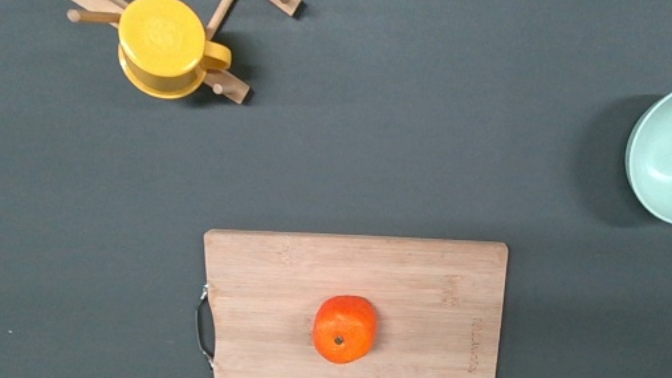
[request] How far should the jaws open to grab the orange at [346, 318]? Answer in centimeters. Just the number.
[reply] 6.4
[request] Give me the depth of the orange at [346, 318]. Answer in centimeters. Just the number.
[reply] 52.4
